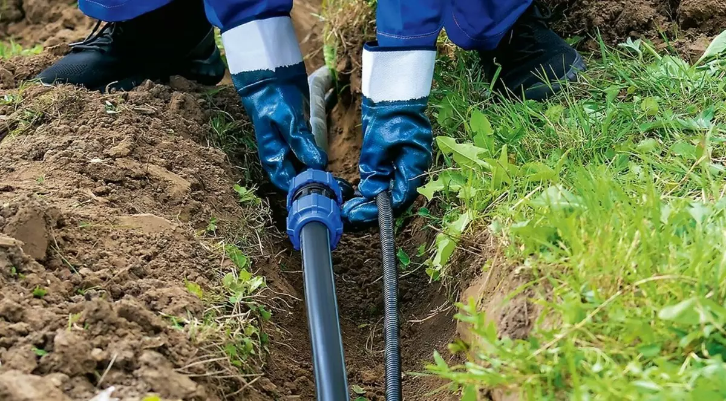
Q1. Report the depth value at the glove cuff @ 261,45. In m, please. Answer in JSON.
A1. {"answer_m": 1.465}

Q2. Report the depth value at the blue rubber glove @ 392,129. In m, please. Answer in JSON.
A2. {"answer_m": 1.408}

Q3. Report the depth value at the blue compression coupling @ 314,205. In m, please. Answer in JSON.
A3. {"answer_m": 1.309}

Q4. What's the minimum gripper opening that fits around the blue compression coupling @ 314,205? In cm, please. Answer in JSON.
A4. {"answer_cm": 6.9}

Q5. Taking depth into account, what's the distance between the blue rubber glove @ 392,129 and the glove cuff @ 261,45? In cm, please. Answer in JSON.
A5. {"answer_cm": 22.6}

